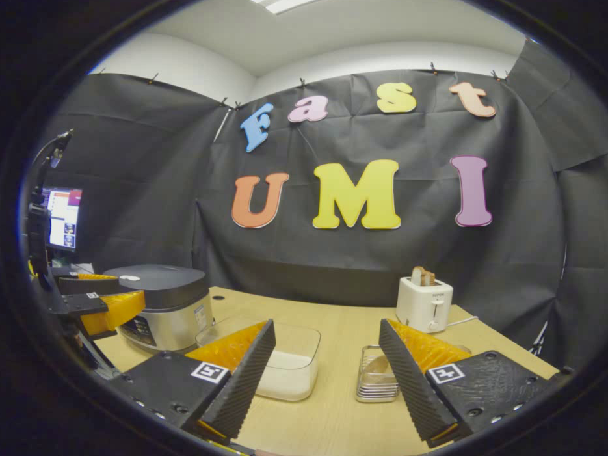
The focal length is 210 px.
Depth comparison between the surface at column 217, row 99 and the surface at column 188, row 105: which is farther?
The surface at column 217, row 99
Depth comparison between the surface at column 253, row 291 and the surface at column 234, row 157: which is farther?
The surface at column 234, row 157
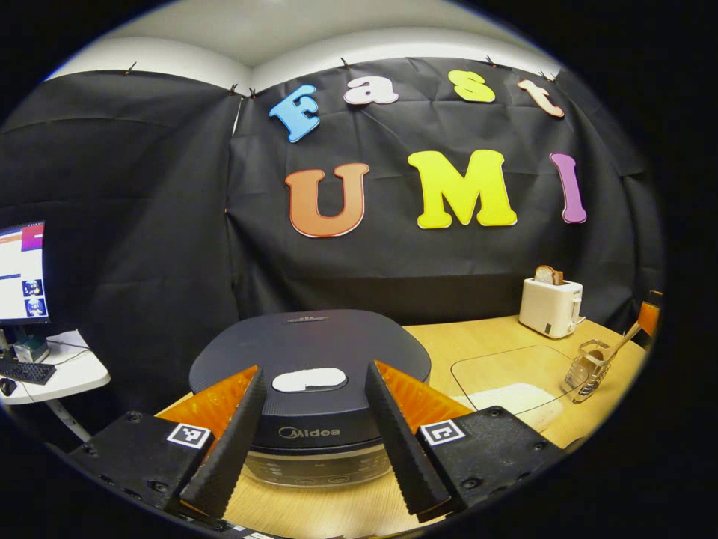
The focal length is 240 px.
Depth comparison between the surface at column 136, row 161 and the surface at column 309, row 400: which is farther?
The surface at column 136, row 161
